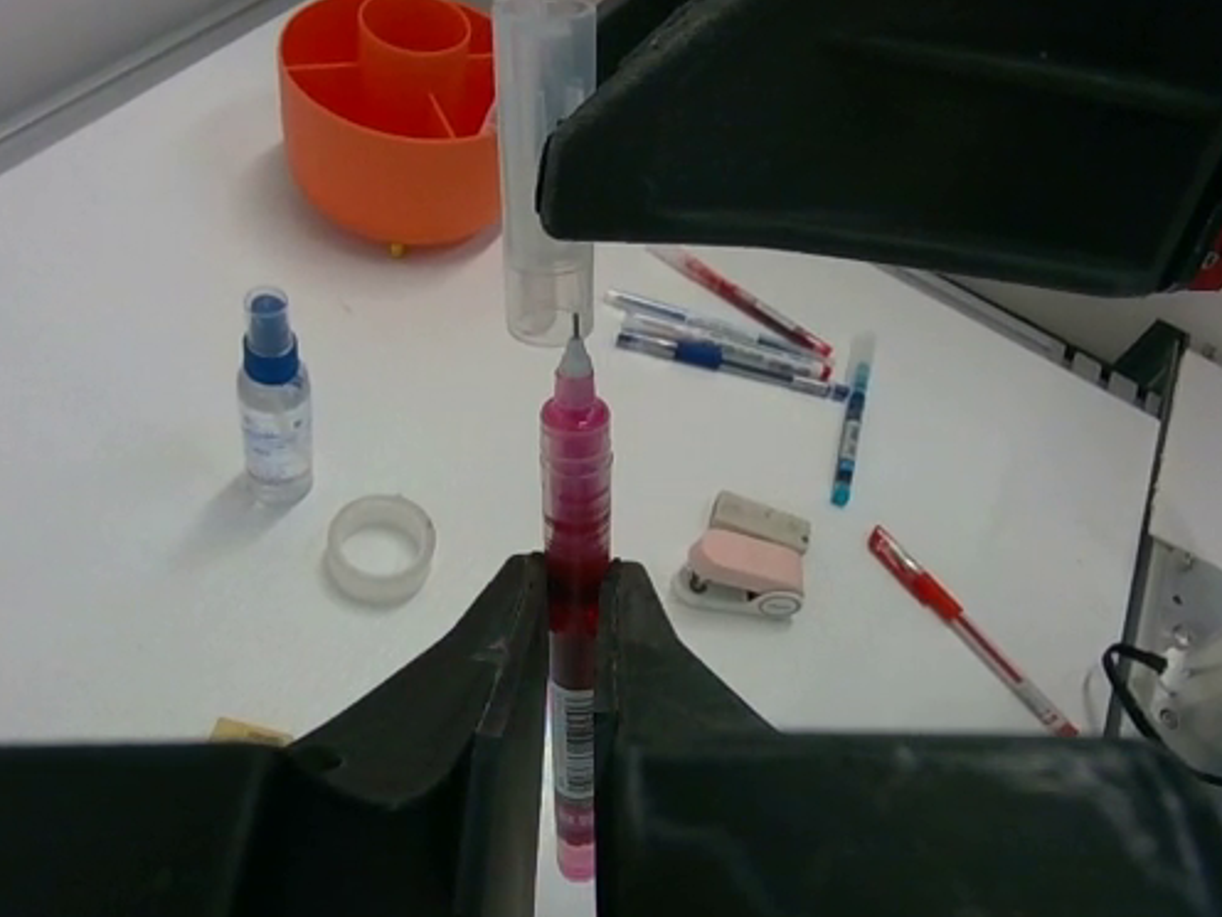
1. Any idea how wide the blue-capped bottle is? (in cm) No need to be exact.
3 centimetres
2. Depth comparison between the blue pen at [863, 363] and the blue-capped bottle: which is farther?
the blue pen
3. The pink pen at [580, 459] is how far from the camera? (in cm) No need to be exact.
13 centimetres
